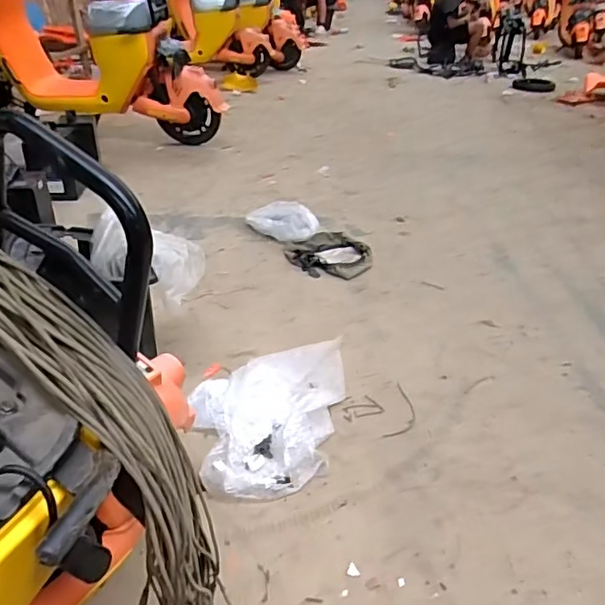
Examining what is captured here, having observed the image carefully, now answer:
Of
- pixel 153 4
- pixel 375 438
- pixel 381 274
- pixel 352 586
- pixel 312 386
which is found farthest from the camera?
pixel 153 4

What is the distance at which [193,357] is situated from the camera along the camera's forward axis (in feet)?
4.504

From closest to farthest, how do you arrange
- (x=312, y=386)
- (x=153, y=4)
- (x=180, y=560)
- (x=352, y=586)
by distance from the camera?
(x=180, y=560)
(x=352, y=586)
(x=312, y=386)
(x=153, y=4)

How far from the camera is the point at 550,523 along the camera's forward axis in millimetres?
1008

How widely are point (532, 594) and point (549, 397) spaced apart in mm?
521

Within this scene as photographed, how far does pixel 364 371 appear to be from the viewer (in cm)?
135.7

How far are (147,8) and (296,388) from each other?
6.892 ft

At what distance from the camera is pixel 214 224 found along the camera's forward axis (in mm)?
2037

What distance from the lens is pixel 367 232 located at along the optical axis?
6.581ft

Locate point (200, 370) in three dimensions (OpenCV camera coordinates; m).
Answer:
(-0.249, 0.167, 1.333)

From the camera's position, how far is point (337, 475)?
3.550 feet

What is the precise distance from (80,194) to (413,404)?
65.64 inches

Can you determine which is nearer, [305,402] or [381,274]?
[305,402]

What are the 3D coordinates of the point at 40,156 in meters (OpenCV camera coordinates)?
(-1.021, -0.569, 2.122)

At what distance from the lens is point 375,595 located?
0.877 meters

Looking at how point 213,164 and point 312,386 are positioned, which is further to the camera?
point 213,164

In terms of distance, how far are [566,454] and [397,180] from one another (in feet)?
4.875

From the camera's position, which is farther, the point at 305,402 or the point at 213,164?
the point at 213,164

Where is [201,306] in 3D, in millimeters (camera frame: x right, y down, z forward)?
(-291, 10, 1568)

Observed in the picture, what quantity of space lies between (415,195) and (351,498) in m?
1.607

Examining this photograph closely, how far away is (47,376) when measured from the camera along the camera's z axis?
42.4 cm

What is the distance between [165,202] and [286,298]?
811mm

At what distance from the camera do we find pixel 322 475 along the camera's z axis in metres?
1.077
